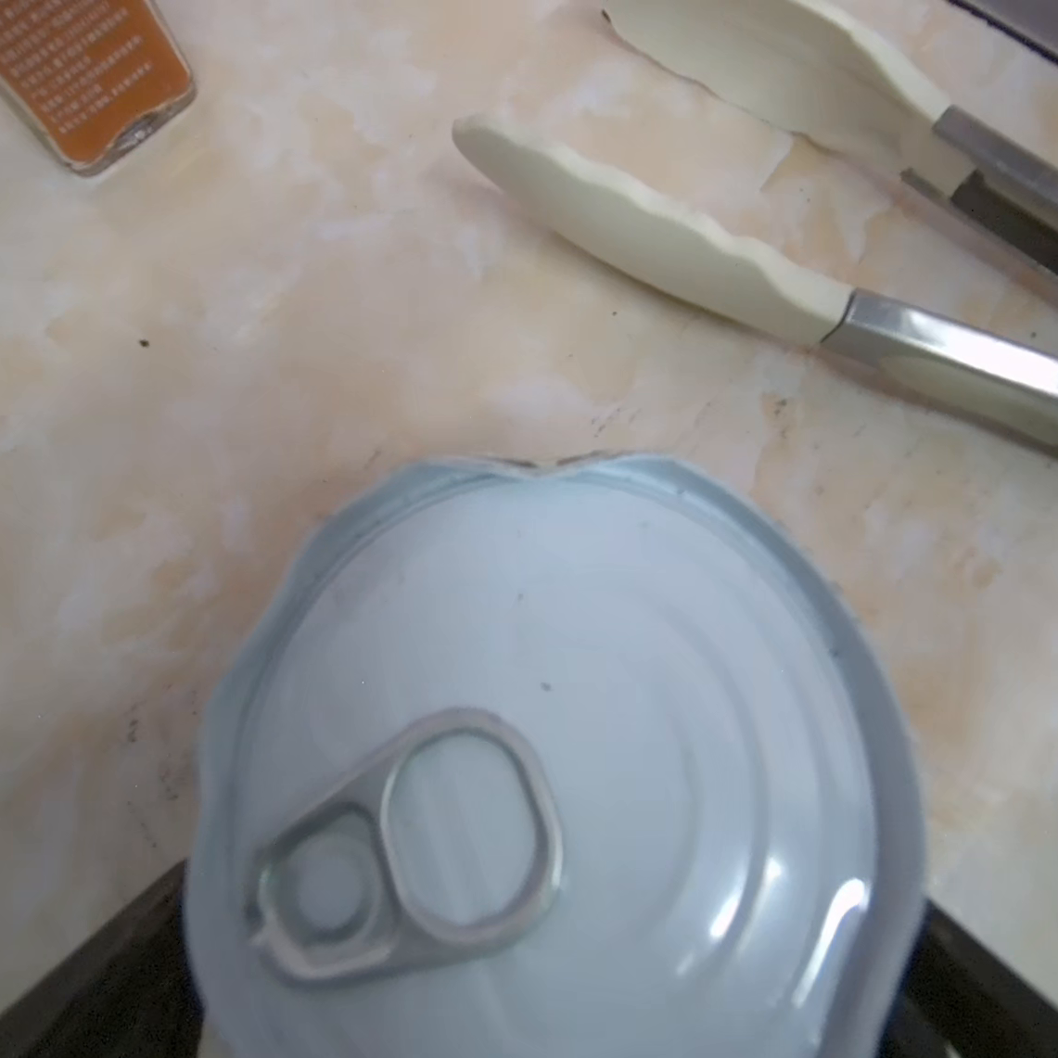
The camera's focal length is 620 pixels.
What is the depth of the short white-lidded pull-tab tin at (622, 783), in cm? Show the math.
Actual span ≈ 7.7 cm
Edge pixels: (198, 783), (916, 783)
Apparent span = 916 - 198 = 718 px
Depth = focal length * actual span / apparent span = 620 * 7.7 / 718 = 6.6 cm
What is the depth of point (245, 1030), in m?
0.060
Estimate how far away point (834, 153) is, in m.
0.161
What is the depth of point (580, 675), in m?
0.069
